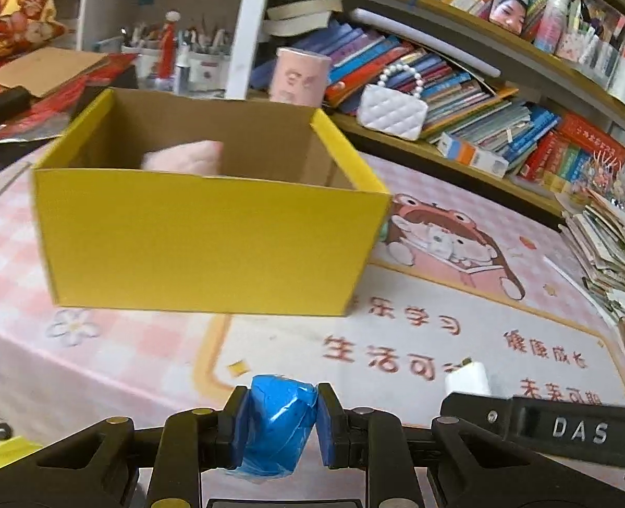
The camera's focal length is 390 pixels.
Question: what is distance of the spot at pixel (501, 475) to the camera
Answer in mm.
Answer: Maybe 62 millimetres.

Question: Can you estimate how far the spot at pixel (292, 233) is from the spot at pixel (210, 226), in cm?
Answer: Around 5.7 centimetres.

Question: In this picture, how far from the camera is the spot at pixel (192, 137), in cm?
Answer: Roughly 41.6 centimetres.

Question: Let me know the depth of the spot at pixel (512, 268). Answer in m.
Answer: The spot at pixel (512, 268) sits about 0.518 metres away.

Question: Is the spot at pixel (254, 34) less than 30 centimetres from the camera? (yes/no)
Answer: no

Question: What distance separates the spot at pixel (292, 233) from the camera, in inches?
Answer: The spot at pixel (292, 233) sits about 10.6 inches away.

